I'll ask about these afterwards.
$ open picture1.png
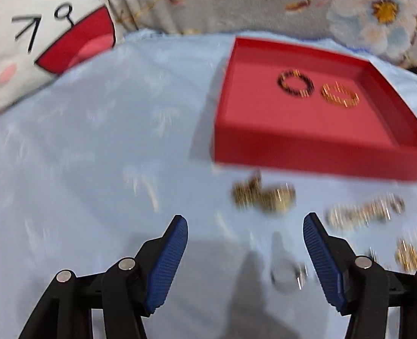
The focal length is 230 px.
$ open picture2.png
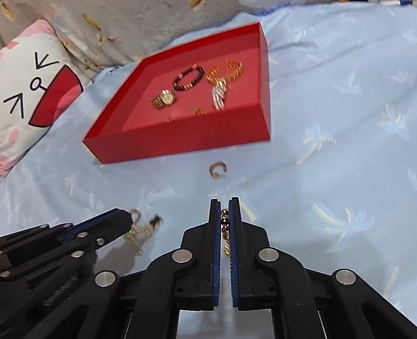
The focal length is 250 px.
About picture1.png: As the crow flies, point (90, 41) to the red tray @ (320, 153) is 434 mm.
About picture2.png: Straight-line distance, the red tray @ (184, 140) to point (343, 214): 176 mm.
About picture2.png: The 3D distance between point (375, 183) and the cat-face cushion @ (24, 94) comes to 716 mm.
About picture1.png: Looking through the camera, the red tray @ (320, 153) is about 178 mm away.
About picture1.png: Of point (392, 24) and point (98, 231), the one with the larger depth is point (392, 24).
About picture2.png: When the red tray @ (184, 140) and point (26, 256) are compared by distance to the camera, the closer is point (26, 256).
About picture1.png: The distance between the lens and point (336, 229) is 161 mm.
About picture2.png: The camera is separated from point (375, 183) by 167 mm.
